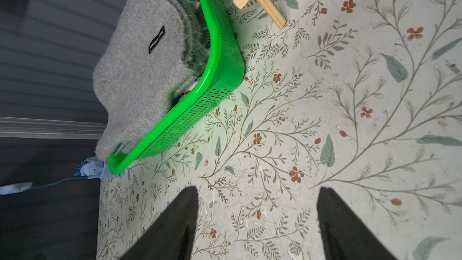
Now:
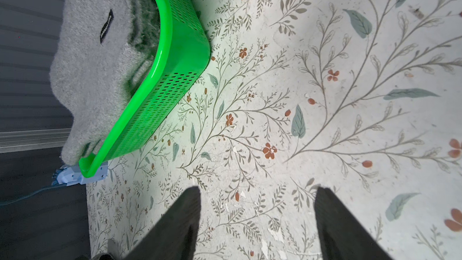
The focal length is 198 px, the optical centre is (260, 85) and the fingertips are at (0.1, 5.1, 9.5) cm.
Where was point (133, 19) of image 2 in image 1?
[185, 39]
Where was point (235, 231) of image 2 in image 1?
[253, 249]
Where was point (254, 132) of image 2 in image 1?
[281, 154]
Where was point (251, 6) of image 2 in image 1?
[288, 36]
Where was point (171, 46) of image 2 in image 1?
[217, 66]
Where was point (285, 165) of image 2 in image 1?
[311, 191]
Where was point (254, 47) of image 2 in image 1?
[289, 75]
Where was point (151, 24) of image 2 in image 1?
[200, 44]
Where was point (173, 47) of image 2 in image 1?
[219, 68]
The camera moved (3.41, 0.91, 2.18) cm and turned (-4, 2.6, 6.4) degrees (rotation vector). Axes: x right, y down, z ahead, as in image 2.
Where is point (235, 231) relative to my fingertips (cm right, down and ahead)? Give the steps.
In image 1: (253, 249)
Lens distortion: small
With the camera's turn undone = (253, 249) rotated by (4, -2.6, -6.4) degrees = (261, 227)
Parallax in x = 261 - 235 = 26 px
Pixels from centre = 261 - 260 = 1 px
Depth = (focal length * move right - pixels from centre * move ahead) / parallax = (198 * 3.41 - 1 * 2.18) / 26 = (675.18 - 2.18) / 26 = 673 / 26 = 25.9 cm
Right of the camera ~ -3.2 cm
Down from the camera ~ 17.8 cm
From the fingertips = (right, down, depth) - fingertips = (-3.2, 17.8, 25.9) - (0.1, 5.1, 9.5) = (-3.3, 12.7, 16.4) cm
Between the fingers? no
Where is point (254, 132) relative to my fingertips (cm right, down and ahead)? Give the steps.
In image 1: (281, 154)
Lens distortion: small
With the camera's turn undone = (281, 154) rotated by (4, -2.6, -6.4) degrees = (278, 136)
Parallax in x = 278 - 254 = 24 px
Pixels from centre = 278 - 260 = 18 px
Depth = (focal length * move right - pixels from centre * move ahead) / parallax = (198 * 3.41 - 18 * 2.18) / 24 = (675.18 - 39.24) / 24 = 635.94 / 24 = 26.5 cm
Right of the camera ~ -0.8 cm
Down from the camera ~ 5.9 cm
From the fingertips = (right, down, depth) - fingertips = (-0.8, 5.9, 26.5) - (0.1, 5.1, 9.5) = (-0.9, 0.8, 17.0) cm
Between the fingers? no
